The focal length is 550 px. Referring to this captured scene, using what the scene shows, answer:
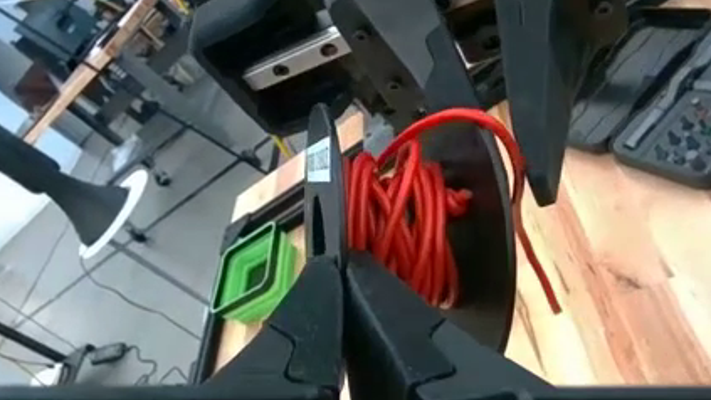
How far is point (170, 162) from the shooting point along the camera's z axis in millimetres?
4648

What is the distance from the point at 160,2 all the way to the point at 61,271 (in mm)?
2559

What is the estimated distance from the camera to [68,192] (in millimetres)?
1973

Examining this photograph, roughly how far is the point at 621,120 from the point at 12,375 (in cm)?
379.6

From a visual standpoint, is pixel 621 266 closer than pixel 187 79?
Yes

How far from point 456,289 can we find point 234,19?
0.397ft

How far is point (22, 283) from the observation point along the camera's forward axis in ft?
15.186

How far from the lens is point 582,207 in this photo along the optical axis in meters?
0.504

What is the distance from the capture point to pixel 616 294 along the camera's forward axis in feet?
1.431

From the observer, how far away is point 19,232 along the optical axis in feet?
17.532

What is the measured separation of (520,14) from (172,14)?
3.691m

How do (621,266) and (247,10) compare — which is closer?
(247,10)

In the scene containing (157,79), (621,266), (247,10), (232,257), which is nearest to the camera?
(247,10)

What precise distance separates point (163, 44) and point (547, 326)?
3570 millimetres

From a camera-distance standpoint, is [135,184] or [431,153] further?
[135,184]

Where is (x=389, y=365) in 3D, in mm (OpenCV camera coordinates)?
(4, 21, 72)

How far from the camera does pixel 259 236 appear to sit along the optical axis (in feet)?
2.605

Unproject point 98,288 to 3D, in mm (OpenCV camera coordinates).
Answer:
(-1919, 659, 3888)

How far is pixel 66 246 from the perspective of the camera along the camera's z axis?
4.739 meters

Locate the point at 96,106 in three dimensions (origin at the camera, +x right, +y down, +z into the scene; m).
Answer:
(-1.930, -0.695, 3.843)

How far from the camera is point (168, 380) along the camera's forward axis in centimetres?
245.3

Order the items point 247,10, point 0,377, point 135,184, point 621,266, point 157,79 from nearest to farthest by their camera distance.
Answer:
1. point 247,10
2. point 621,266
3. point 135,184
4. point 157,79
5. point 0,377

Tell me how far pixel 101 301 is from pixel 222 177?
1242 mm
